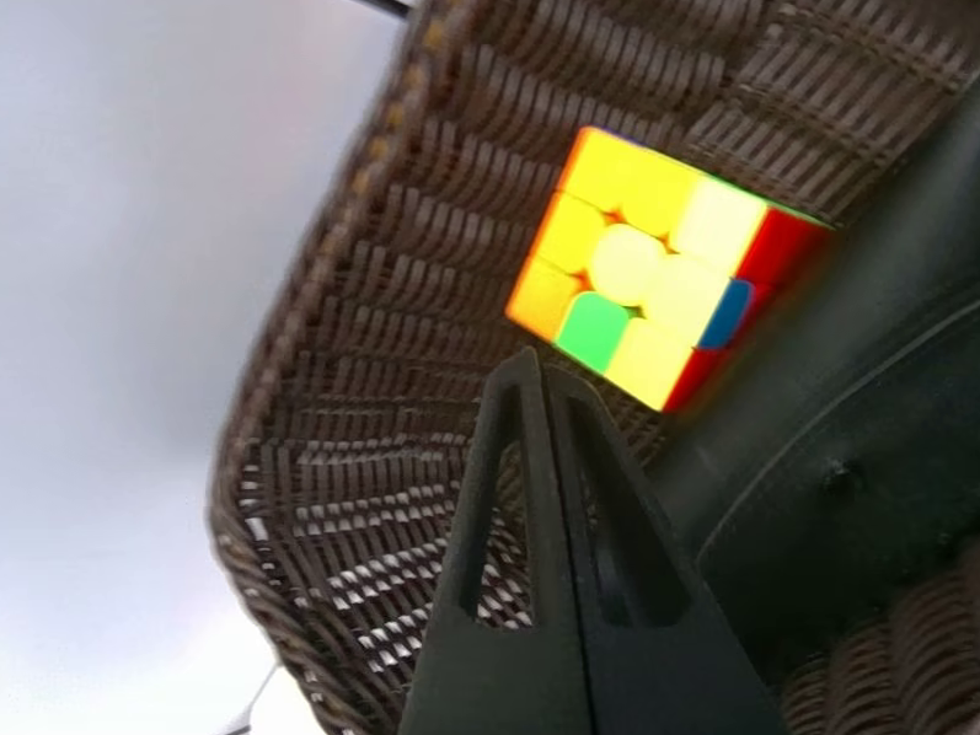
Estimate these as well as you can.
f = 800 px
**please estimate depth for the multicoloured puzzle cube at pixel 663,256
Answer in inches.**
That's 7.4 in.

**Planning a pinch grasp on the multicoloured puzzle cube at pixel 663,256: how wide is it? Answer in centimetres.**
About 5.8 cm, judging by the image.

